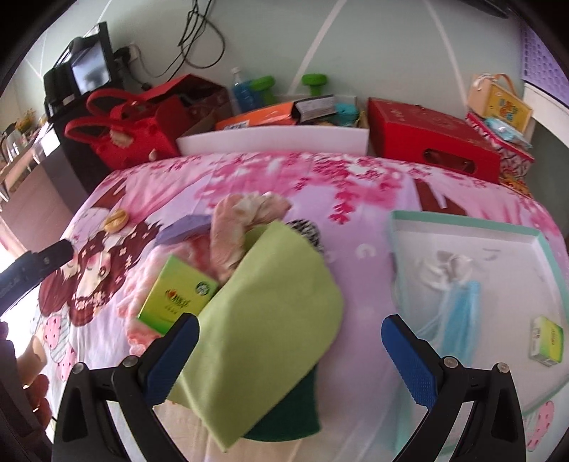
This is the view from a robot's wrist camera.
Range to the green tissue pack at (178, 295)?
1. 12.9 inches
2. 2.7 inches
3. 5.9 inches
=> 3.
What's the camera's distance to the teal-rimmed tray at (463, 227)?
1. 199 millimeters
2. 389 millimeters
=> 1.
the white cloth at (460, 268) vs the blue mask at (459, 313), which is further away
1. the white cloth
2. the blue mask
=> 1.
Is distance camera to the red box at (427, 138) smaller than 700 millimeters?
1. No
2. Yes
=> 2.
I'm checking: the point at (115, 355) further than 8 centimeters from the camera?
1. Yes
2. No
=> 1.
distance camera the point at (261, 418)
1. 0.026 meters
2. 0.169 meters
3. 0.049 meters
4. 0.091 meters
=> 4.
